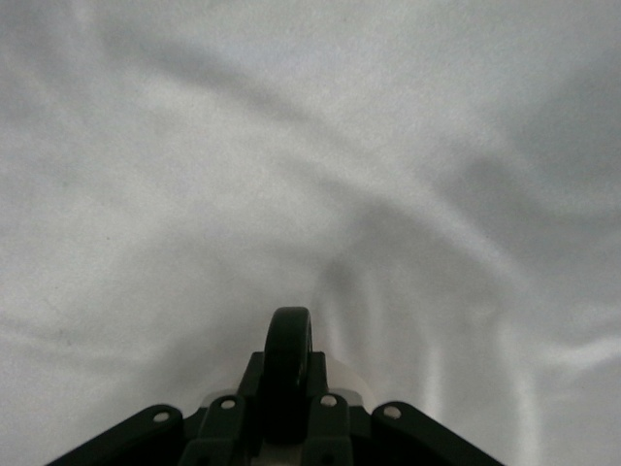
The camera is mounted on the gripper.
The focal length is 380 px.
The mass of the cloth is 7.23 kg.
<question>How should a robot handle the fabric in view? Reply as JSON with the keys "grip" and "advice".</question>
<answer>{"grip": "gentle pinch", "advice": "Pinch a raised fold and lift slowly to avoid snagging or tearing the cloth."}</answer>
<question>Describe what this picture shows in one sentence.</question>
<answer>A black gripper with visible metal screws reaches in from the bottom edge over a wrinkled, slightly shiny pale grey or white cloth.</answer>
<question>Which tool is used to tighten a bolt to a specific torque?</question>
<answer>A torque wrench</answer>
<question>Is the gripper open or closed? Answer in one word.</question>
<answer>Closed</answer>
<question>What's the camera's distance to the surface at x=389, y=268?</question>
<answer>20.4 centimeters</answer>
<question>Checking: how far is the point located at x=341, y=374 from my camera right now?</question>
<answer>18.8 centimeters</answer>
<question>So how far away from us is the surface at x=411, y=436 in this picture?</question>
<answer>9.9 centimeters</answer>
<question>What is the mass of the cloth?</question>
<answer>7.23 kg</answer>
